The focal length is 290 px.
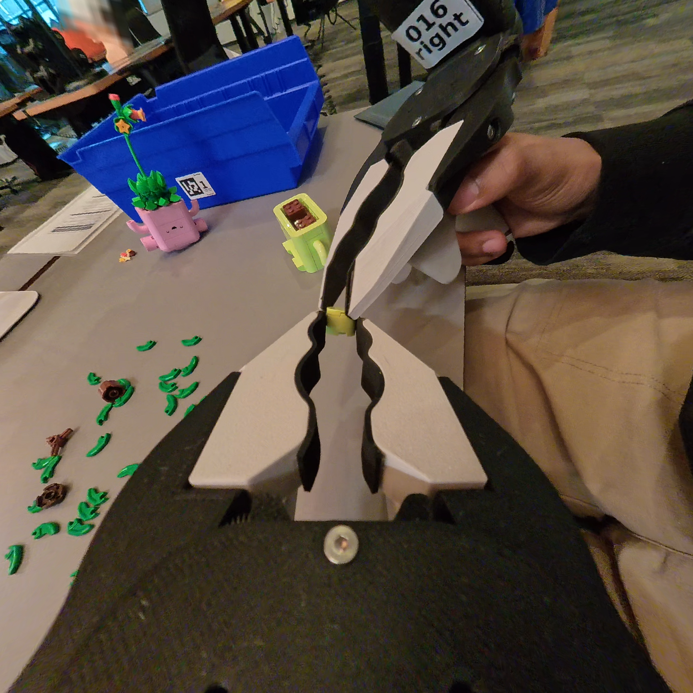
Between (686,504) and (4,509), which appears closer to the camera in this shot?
(686,504)

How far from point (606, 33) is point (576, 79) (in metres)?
0.678

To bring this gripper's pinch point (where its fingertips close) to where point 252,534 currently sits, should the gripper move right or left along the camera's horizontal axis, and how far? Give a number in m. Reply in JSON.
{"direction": "left", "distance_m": 0.017}

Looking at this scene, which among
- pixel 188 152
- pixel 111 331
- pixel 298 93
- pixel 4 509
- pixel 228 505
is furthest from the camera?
pixel 298 93

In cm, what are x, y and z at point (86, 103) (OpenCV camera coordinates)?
(-149.7, -139.8, 167.2)

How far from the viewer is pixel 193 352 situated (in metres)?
0.253

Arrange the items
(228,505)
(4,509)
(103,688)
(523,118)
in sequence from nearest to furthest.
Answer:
(103,688), (228,505), (4,509), (523,118)

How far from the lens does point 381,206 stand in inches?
6.70

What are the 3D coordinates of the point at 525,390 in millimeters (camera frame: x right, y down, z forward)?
(139, 34, 226)

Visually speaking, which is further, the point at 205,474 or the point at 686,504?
the point at 686,504

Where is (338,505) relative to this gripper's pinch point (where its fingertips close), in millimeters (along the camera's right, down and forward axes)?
(-5, 100, 4)

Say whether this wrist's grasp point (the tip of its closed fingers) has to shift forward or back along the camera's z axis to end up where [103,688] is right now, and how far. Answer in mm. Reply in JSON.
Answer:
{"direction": "back", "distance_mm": 116}

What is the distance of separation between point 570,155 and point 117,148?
0.447 m

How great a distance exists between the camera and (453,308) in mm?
208

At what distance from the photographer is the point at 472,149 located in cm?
12.6

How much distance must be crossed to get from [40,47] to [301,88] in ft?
7.405

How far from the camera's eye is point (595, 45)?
5.973ft

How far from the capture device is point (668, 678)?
14.1cm

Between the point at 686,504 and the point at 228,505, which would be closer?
the point at 228,505

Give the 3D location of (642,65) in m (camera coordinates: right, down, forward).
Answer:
(1.594, -1.515, 1.567)

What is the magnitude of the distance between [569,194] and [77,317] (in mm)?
476

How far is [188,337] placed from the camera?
266 mm

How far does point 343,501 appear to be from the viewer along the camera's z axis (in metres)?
0.157

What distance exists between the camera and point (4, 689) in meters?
0.149

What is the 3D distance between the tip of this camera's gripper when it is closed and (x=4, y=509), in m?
0.289

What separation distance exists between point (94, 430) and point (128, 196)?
0.332 meters

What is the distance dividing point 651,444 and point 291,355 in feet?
0.705
